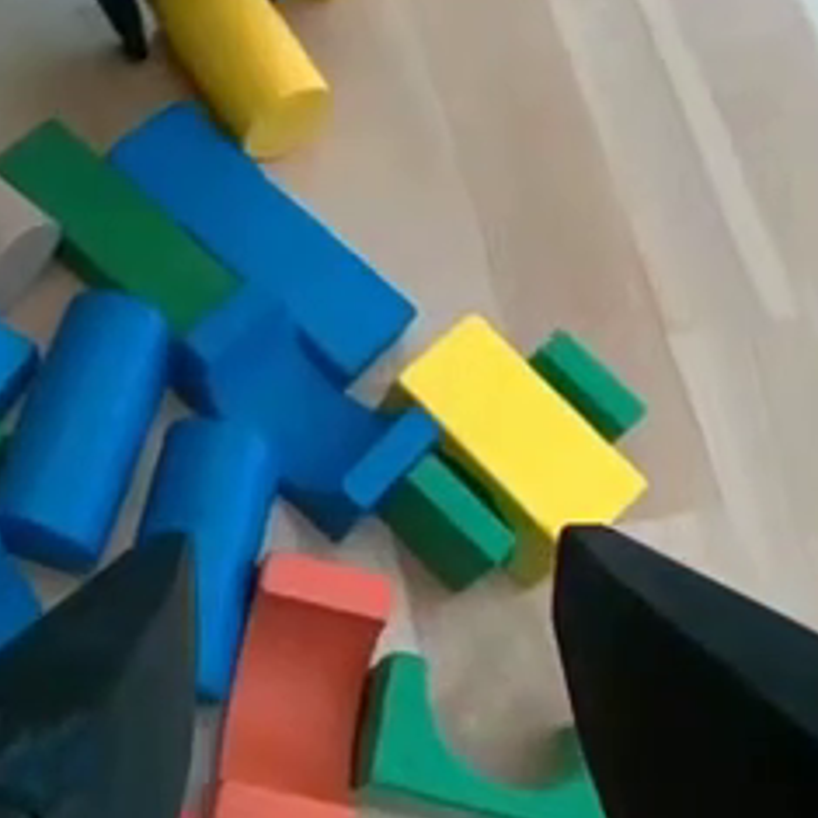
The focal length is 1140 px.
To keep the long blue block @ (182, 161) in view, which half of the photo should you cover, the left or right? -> right
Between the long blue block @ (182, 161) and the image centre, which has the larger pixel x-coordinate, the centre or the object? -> the centre
